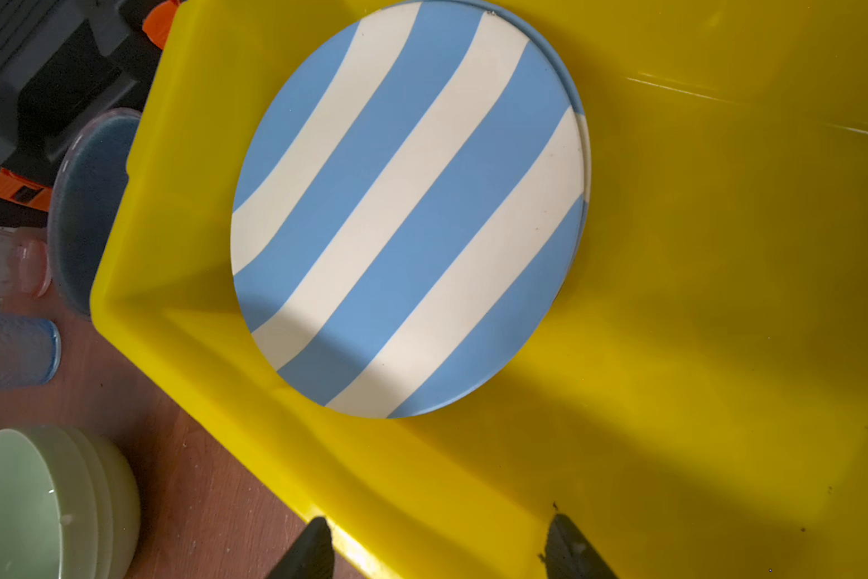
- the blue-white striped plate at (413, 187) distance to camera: 0.195m
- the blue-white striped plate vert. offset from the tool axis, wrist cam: up 0.058m
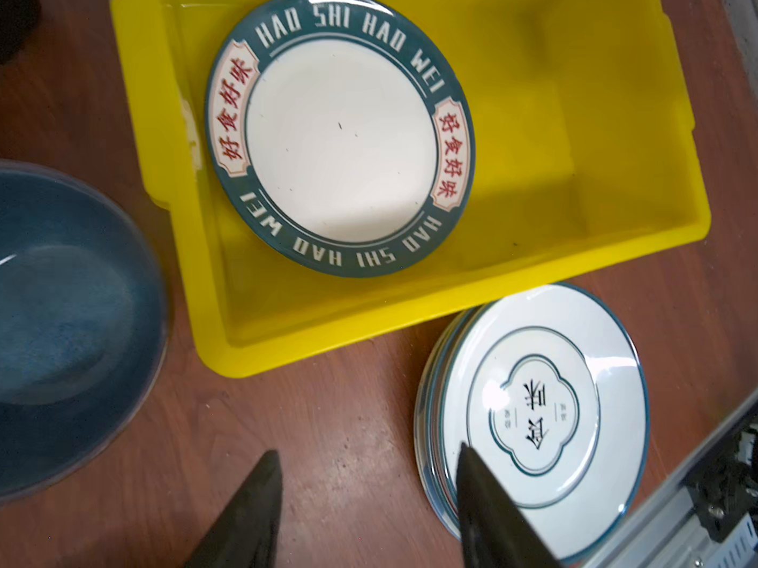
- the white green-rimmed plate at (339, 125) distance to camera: 0.273m
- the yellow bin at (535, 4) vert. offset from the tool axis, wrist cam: up 0.137m
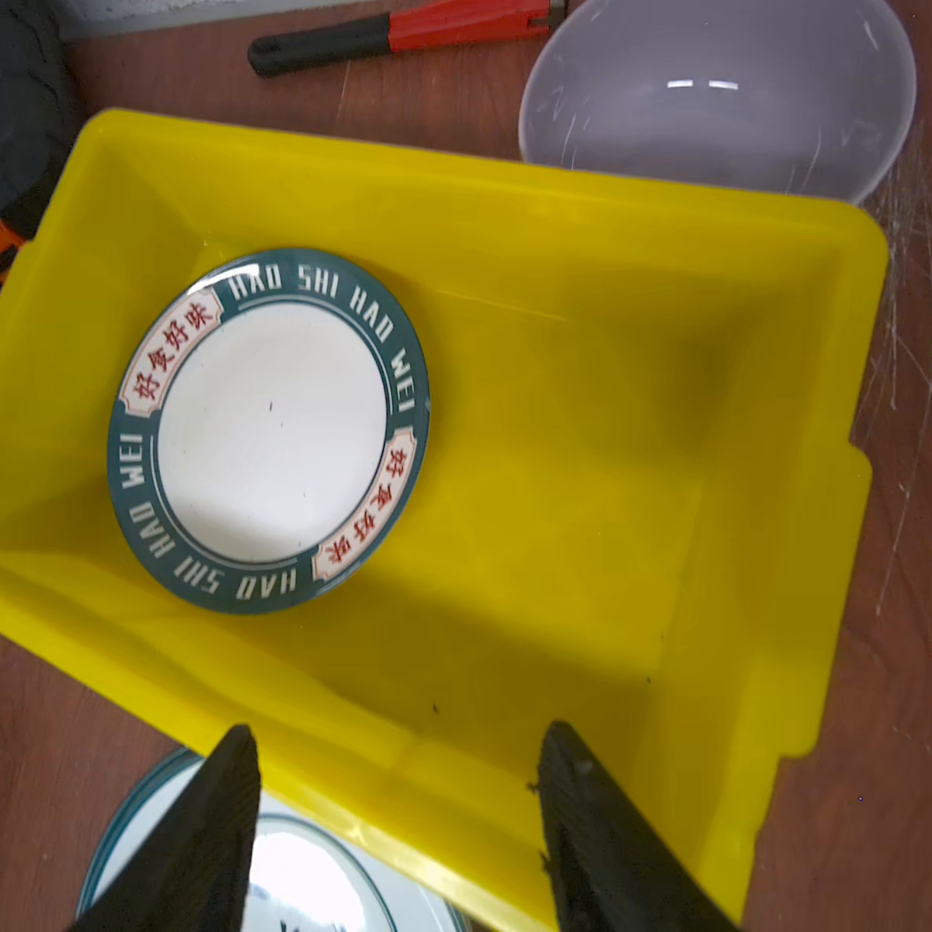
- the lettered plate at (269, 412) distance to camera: 0.318m
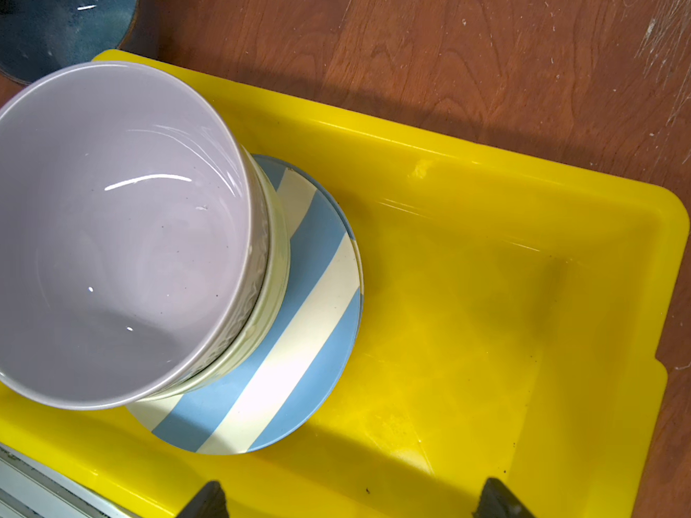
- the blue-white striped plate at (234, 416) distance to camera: 0.246m
